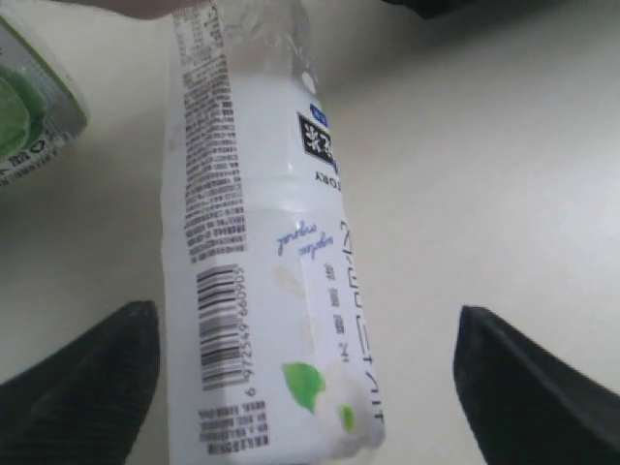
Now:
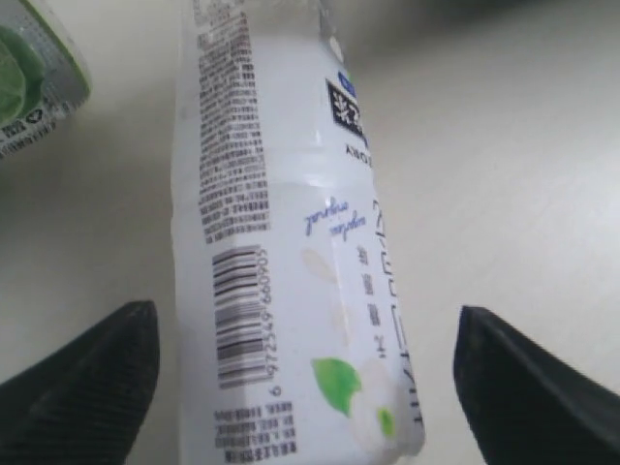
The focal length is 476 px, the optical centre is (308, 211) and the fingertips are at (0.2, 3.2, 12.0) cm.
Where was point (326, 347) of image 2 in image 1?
[294, 353]
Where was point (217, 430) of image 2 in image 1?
[201, 426]
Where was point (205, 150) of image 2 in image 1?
[190, 179]
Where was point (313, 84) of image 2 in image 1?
[285, 118]
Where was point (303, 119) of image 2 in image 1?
[276, 151]
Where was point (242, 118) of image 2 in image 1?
[222, 151]
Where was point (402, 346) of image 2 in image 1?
[365, 351]
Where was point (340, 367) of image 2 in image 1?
[306, 370]
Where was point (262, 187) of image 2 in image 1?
[239, 213]
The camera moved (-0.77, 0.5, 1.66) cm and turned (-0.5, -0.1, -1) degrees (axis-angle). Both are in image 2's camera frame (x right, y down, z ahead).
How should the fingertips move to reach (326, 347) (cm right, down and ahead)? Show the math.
In image 1: (294, 353)
Lens distortion: small
Corrected for the turn = (294, 353) rotated by (0.5, 0.1, 1) degrees = (292, 348)
Shift in x = 292 - 326 = -34 px
Pixels from centre = 292 - 308 = -16 px
Depth = (focal length · move right - pixels from centre · move ahead) / shift = (476 · (-0.77) - (-16) · 1.66) / (-34) = (-366.52 - (-26.56)) / (-34) = -339.96 / (-34) = 10.0 cm
Right of the camera = (x - centre x) · depth / focal length = (326 - 308) · 10.0 / 476 = 0.4 cm
Down from the camera = (y - centre y) · depth / focal length = (347 - 211) · 10.0 / 476 = 2.9 cm
Offset = (right, down, depth) - fingertips = (0.4, 2.9, 10.0) - (0.2, 3.2, 12.0) = (0.2, -0.3, -2.0) cm
Between the fingers? maybe
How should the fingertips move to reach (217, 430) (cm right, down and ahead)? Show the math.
In image 1: (201, 426)
Lens distortion: small
Corrected for the turn = (201, 426) rotated by (0.5, 0.1, 1) degrees = (199, 419)
Shift in x = 199 - 217 = -18 px
Pixels from centre = 199 - 308 = -109 px
Depth = (focal length · move right - pixels from centre · move ahead) / shift = (476 · (-0.77) - (-109) · 1.66) / (-18) = (-366.52 - (-180.94)) / (-18) = -185.58 / (-18) = 10.3 cm
Right of the camera = (x - centre x) · depth / focal length = (217 - 308) · 10.3 / 476 = -2.0 cm
Down from the camera = (y - centre y) · depth / focal length = (430 - 211) · 10.3 / 476 = 4.7 cm
Offset = (right, down, depth) - fingertips = (-2.0, 4.7, 10.3) - (0.2, 3.2, 12.0) = (-2.2, 1.5, -1.7) cm
Between the fingers? maybe
